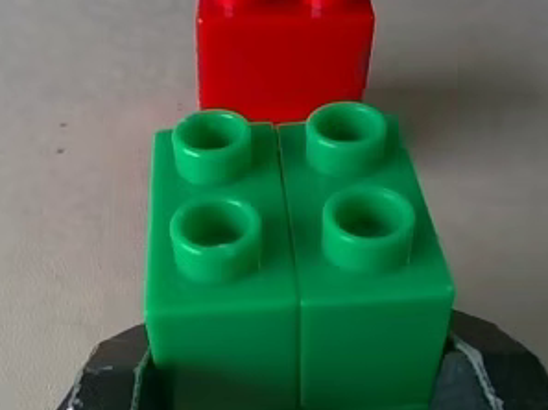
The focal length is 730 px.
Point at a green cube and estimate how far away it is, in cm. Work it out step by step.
Location: (224, 296)
Opposite edges: (148, 265), (292, 265)
Apparent size = 292 - 148 = 144 px
Physical size ≈ 1.6 cm
Depth = focal length * physical size / apparent size = 730 * 1.6 / 144 = 8.1 cm
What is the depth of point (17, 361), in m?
0.122
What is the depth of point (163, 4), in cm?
20.5
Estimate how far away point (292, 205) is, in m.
0.086
